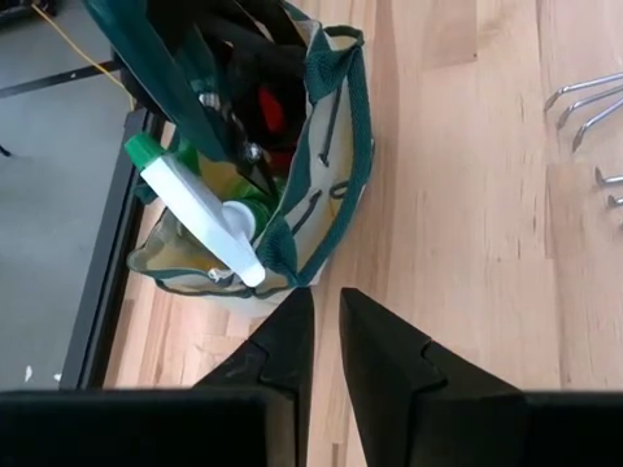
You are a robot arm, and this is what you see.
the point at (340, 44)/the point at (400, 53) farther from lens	The point at (400, 53)
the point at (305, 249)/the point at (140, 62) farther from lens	The point at (305, 249)
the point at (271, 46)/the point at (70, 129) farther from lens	The point at (70, 129)
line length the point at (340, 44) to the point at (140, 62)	14.7 cm
